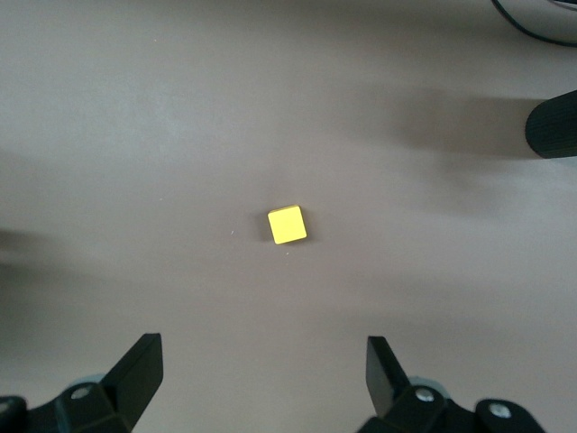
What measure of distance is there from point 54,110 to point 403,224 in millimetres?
606

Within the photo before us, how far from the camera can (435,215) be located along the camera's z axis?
1.908 feet

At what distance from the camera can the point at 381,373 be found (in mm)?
122

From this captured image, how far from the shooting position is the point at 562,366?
60.6cm

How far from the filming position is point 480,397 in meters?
0.61

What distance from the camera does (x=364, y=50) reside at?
0.56 meters

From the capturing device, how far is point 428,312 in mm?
597

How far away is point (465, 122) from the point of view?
567 millimetres

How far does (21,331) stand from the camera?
60.4cm

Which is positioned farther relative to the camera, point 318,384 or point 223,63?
point 318,384

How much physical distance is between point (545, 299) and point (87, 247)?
0.79m

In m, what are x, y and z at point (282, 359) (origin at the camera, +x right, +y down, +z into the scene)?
(-0.014, 0.247, 0.607)

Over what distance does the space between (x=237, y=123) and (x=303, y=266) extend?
0.856ft

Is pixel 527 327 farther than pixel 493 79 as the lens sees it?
Yes

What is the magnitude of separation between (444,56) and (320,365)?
1.826 feet

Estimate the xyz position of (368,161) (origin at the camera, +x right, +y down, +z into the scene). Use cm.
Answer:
(12.7, -9.2, 57.4)

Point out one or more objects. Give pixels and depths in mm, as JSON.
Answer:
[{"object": "yellow block", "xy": [287, 225], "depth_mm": 535}]
